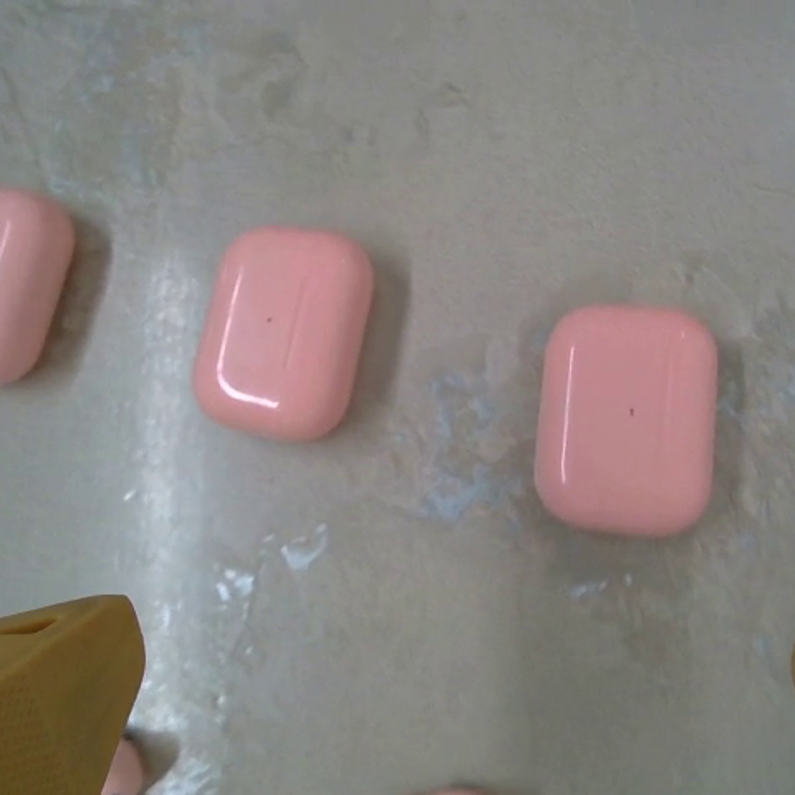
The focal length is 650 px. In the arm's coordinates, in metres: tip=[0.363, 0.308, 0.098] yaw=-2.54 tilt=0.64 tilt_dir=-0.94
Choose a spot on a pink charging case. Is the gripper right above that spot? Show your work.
Pink charging case: at (4, 239)
Where the gripper would land: (475, 571)
Error right in the image ≈ -0.137 m
Error up in the image ≈ 0.093 m
Image right, in the arm's axes = (cos(yaw), sin(yaw)) = (cos(-2.54), sin(-2.54)) = (-0.824, -0.566)
Image up, in the arm's axes = (-sin(yaw), cos(yaw)) = (0.566, -0.824)
Move = error right * image right + error up * image up = -0.137 * (-0.824, -0.566) + 0.093 * (0.566, -0.824) = (0.166, 0.001) m
Target = tip + move = (0.363, 0.308) + (0.166, 0.001) = (0.529, 0.309) m
Length of the move = sqrt(0.166^2 + 0.001^2) = 0.166 m
Lined up (within 0.02 m)? 0.166 >= 0.02, so no
